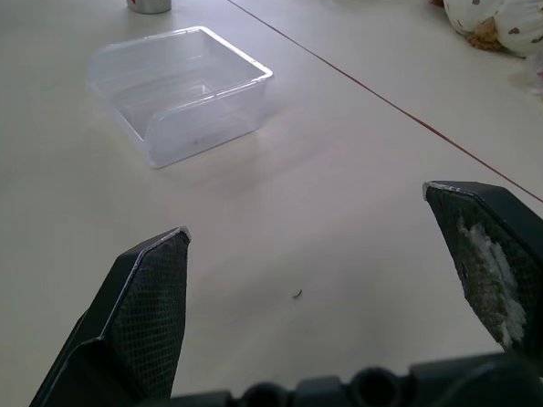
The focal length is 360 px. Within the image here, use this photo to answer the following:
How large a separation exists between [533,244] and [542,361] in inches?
0.79

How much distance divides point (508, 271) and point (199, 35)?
1.000 ft

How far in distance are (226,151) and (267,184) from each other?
4.3 centimetres

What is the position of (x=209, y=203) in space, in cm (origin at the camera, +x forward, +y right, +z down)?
(21.6, -3.7, 0.0)

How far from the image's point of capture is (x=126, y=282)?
0.068 metres

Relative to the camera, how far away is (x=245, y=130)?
0.874ft

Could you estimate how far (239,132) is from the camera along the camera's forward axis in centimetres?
26.3

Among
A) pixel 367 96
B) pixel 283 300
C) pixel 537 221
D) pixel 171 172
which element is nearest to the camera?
pixel 537 221

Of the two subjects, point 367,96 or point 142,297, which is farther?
point 367,96

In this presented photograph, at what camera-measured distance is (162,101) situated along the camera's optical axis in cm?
29.2

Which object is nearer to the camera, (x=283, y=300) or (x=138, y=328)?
(x=138, y=328)

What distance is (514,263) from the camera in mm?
63

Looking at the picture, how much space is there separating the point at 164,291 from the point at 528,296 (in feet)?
0.234

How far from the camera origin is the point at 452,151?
0.270 m

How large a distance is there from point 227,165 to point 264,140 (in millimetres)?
38

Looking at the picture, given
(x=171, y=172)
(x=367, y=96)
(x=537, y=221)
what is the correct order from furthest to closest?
1. (x=367, y=96)
2. (x=171, y=172)
3. (x=537, y=221)

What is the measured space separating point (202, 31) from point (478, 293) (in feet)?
0.992

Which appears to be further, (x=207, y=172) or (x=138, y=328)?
(x=207, y=172)

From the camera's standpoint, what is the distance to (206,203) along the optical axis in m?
0.215

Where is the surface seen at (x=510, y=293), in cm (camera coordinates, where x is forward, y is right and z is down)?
(6.5, 4.4, 1.7)

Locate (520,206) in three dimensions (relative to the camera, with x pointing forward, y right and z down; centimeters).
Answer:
(7.0, 4.9, 0.1)

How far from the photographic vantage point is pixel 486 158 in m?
0.268

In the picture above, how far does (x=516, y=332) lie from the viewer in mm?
64
